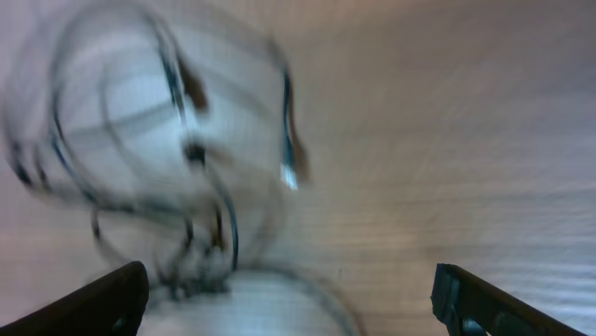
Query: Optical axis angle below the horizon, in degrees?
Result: 74 deg.
